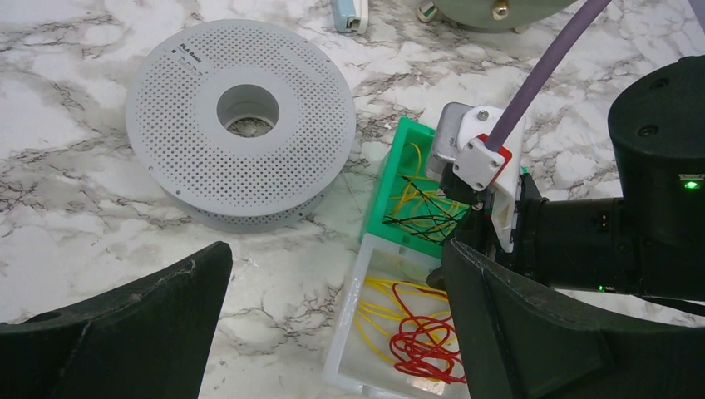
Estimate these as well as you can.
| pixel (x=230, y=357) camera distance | 32.3 centimeters |
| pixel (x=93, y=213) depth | 33.0 centimeters |
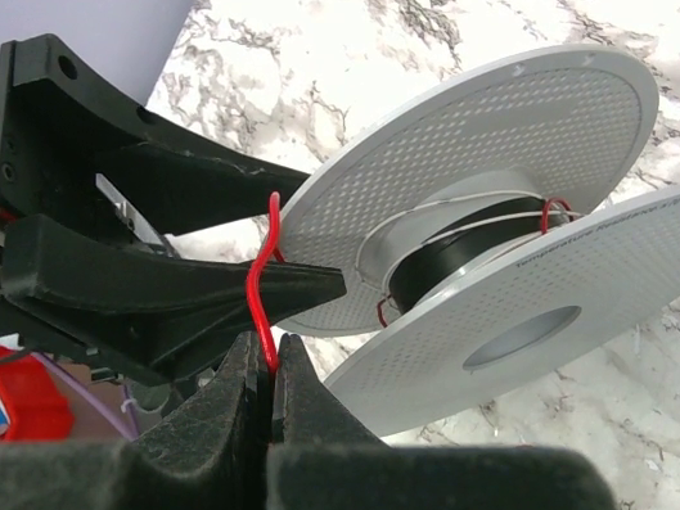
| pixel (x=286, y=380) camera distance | 10.4 centimeters |
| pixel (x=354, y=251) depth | 23.1 centimeters |
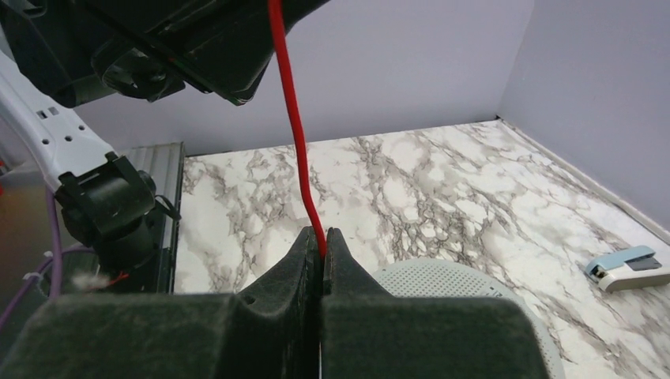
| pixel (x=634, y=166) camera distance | 57.1 centimeters |
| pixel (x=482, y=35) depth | 72.3 centimeters |
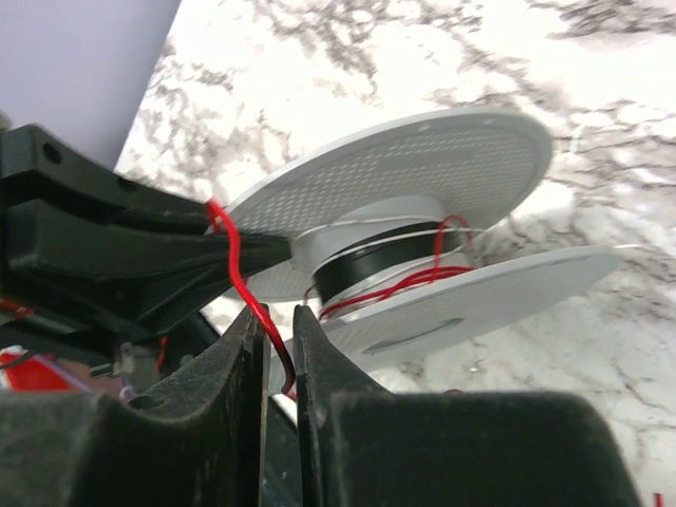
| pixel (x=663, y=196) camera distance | 27.4 centimeters |
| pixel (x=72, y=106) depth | 61.1 centimeters |
